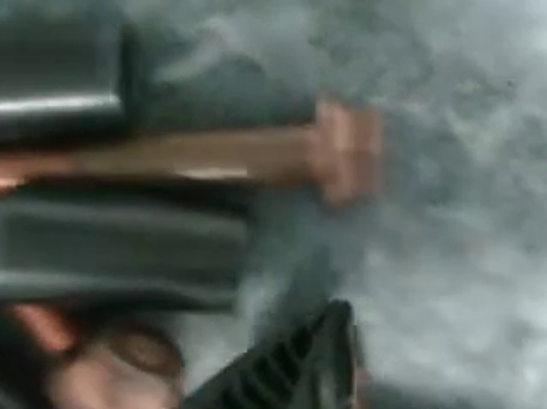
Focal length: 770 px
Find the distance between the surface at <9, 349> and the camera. 5.1 inches
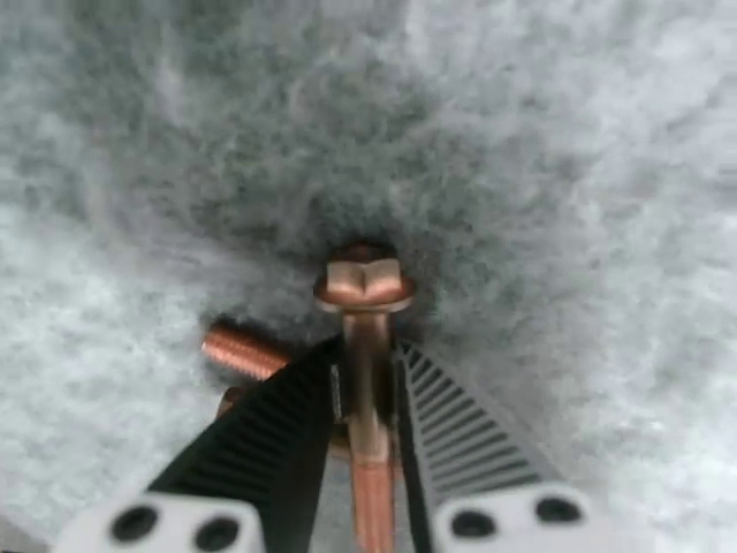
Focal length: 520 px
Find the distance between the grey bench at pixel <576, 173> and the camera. 3.8 inches
